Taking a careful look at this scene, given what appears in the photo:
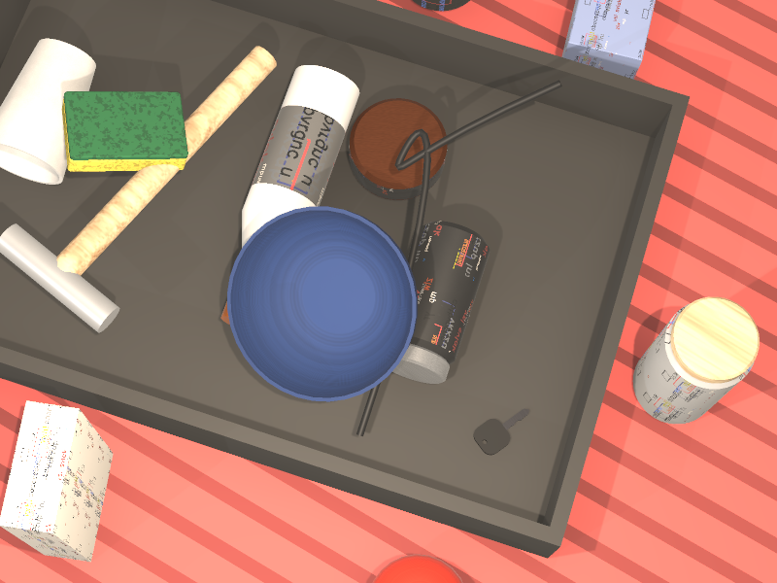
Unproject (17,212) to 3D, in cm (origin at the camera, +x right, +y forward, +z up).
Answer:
(-32.1, 128.0, 6.9)

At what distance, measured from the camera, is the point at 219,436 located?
1.166 meters

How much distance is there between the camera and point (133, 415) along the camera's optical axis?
3.940 feet

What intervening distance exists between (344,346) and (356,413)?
0.063 meters

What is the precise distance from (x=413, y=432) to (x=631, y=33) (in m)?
0.392

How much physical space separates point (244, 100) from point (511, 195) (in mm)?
248

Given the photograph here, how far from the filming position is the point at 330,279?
1.211 meters

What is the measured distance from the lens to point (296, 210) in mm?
1154

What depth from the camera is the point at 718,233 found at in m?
1.299

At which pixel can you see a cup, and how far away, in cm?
[42,111], 123.3 cm

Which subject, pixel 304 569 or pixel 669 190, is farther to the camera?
pixel 669 190

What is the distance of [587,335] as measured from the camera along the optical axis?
4.148 ft

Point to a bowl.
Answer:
(321, 303)

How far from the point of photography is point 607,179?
1307mm

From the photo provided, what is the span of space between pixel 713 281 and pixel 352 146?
1.101 feet

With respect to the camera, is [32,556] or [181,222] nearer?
[32,556]

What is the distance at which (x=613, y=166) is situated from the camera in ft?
4.302

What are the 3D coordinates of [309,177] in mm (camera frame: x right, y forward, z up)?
(-67, 1240, 96)
